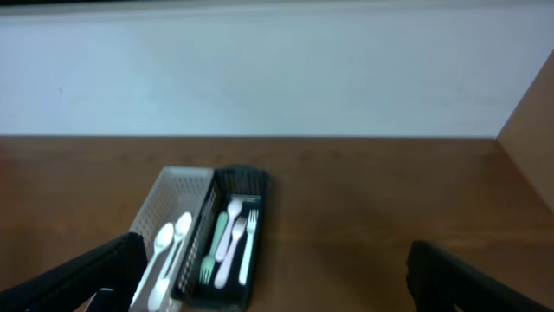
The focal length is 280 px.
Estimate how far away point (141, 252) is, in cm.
9.6
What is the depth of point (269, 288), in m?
0.53
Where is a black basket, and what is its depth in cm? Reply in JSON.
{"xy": [239, 182], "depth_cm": 66.3}
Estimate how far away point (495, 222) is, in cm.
60.1
